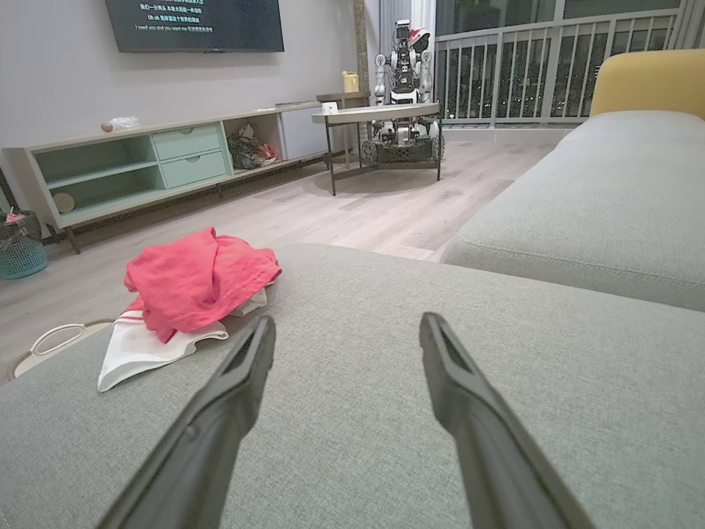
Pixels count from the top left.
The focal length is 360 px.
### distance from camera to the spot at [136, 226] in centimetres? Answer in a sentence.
I'd estimate 199.5 cm.

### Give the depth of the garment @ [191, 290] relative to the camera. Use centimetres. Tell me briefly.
34.4 cm, roughly.

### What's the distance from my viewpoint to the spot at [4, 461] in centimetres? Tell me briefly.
About 27.7 cm.

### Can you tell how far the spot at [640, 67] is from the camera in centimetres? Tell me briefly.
Maybe 188.6 cm.

